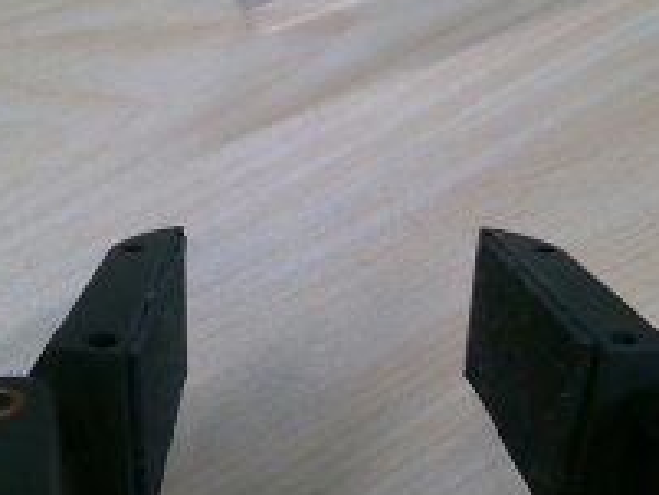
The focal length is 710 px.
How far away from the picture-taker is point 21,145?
0.138 meters

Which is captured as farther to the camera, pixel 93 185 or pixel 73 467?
pixel 93 185

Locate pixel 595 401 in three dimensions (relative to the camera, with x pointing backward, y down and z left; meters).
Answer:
(-0.074, 0.016, -0.027)

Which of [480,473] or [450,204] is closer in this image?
[480,473]

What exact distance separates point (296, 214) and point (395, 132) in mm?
32

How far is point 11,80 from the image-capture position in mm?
146

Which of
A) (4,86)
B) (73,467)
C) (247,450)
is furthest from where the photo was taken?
(4,86)

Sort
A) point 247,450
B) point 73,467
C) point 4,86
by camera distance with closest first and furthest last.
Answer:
point 73,467, point 247,450, point 4,86

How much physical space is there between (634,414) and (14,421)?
0.063 meters

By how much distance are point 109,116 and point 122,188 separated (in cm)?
1.8

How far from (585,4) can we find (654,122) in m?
0.040

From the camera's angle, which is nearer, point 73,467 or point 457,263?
point 73,467

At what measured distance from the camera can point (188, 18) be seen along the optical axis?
0.164 meters

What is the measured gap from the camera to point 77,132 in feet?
0.467

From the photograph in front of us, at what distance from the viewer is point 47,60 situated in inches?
5.91

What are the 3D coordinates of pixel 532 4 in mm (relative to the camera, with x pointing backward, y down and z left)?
(-191, -62, -52)

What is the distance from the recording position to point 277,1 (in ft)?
0.567

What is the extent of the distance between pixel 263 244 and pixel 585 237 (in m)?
0.069

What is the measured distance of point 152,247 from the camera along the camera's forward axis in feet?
0.312

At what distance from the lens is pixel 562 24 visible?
7.47 inches

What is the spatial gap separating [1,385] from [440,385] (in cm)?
8.1

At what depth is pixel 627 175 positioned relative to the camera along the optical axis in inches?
6.59

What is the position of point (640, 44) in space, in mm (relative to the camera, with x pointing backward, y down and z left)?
(-192, -52, -80)
